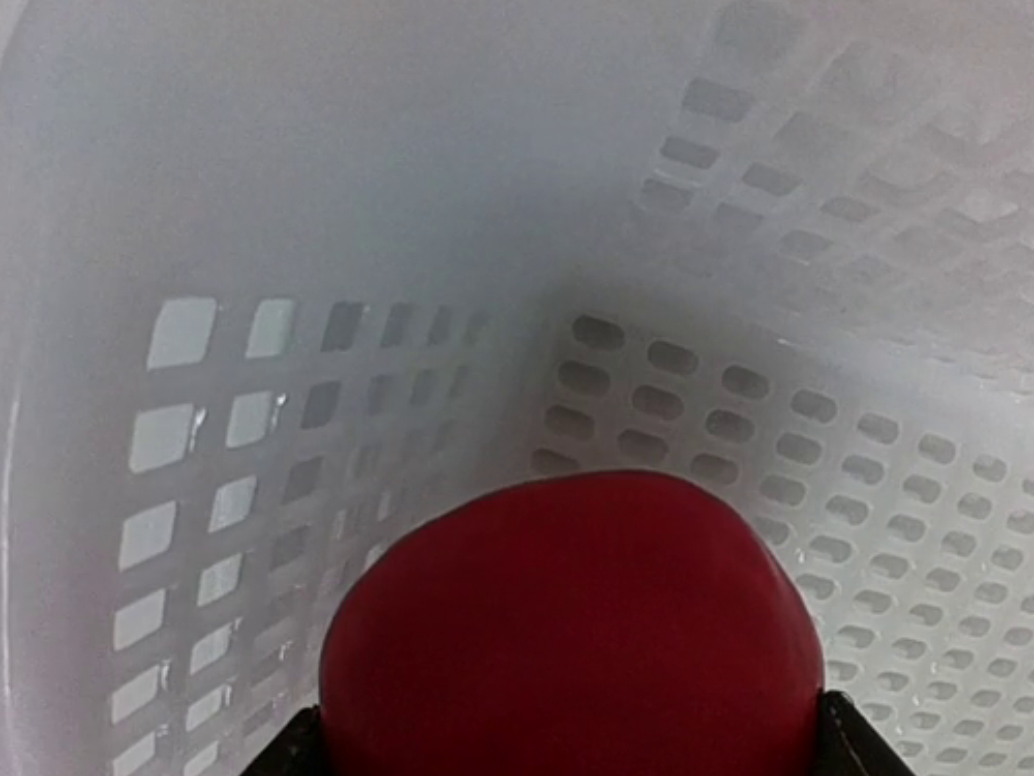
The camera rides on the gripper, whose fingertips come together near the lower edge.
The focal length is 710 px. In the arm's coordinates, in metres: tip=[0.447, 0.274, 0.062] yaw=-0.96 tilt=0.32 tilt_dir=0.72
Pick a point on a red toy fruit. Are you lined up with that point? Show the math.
Red toy fruit: pixel (565, 675)
Going straight down, the gripper lands at: (565, 749)
Error right in the picture ≈ 0.000 m
Error up in the picture ≈ 0.018 m
Picture right, in the arm's axes = (cos(yaw), sin(yaw)) = (cos(-0.96), sin(-0.96)) = (0.574, -0.819)
Picture up, in the arm's axes = (-sin(yaw), cos(yaw)) = (0.819, 0.574)
Move = error right × picture right + error up × picture up = 0.000 × (0.574, -0.819) + 0.018 × (0.819, 0.574) = (0.015, 0.010) m
Goal = tip + move = (0.447, 0.274) + (0.015, 0.010) = (0.462, 0.284) m
Length of the move = √(0.015² + 0.010²) = 0.018 m
Lined up (within 0.02 m)? 0.018 < 0.02, so yes
